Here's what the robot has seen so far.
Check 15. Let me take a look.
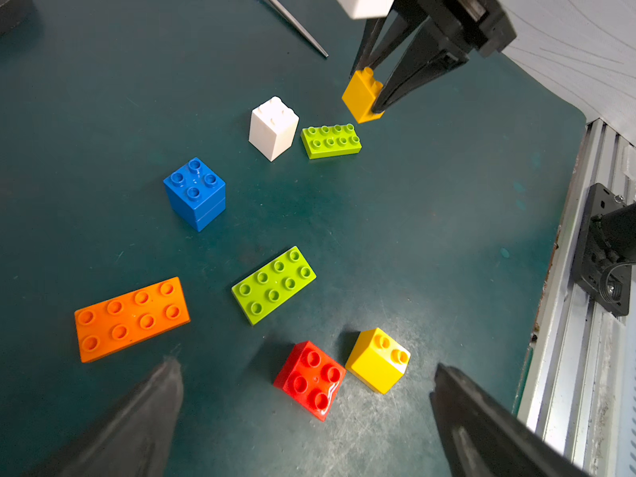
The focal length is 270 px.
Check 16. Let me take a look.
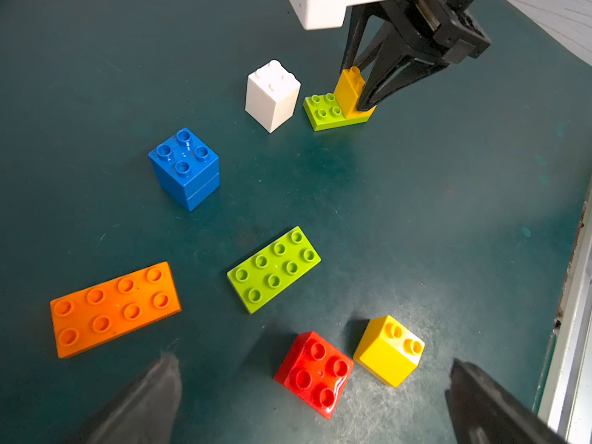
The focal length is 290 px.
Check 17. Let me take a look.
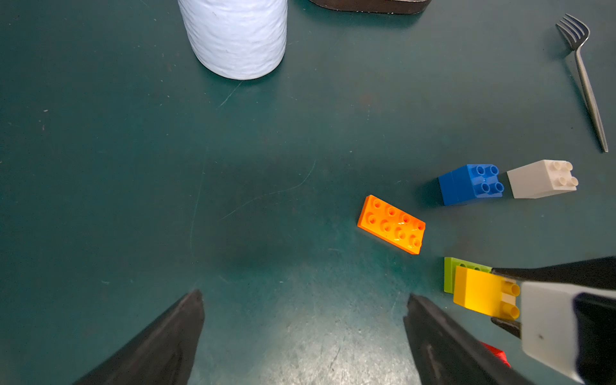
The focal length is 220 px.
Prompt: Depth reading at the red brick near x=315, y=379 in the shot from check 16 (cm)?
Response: 15.9

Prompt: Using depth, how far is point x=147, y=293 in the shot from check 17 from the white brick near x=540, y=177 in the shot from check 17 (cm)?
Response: 39.2

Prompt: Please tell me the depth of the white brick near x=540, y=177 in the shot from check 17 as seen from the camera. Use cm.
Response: 23.2

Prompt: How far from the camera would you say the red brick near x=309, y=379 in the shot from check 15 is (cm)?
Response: 16.7

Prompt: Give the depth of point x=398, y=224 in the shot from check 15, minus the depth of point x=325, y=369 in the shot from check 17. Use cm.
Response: 10.7

